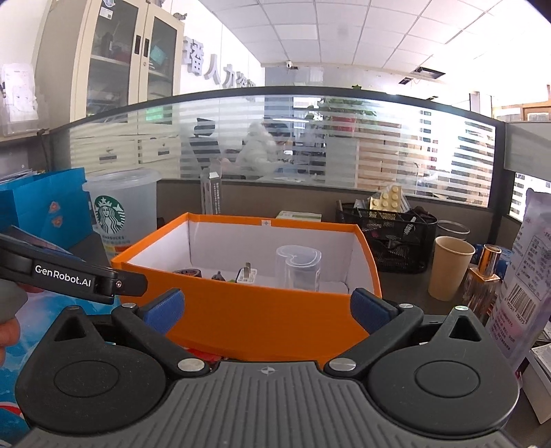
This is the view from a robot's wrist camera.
Input: From the camera, how far is the orange box at (262, 321)? I need it in cm.
Output: 22.7
Input: Between the perfume bottle at (484, 276) and the orange box at (262, 321), what's the distance? I need it in cm.
Output: 30.1
Input: Pick the farther one: the paper cup at (449, 272) or pixel (405, 29).
Output: pixel (405, 29)
Input: Is the distance from the camera to the white plug adapter at (247, 276) smaller than the distance from the camera to pixel (301, 30)? Yes or no?
Output: Yes
Input: Work out how far the perfume bottle at (484, 276) is from the camera's viewpoint. I need it in cm.
Output: 25.0
Input: Which is the more faraway one, pixel (326, 19) or pixel (236, 291)?
Output: pixel (326, 19)
Input: If I'm looking through this camera, how far away is pixel (148, 352)? I need it in cm.
Output: 6.1
Input: closer to camera: pixel (190, 243) or pixel (290, 81)?
Output: pixel (190, 243)
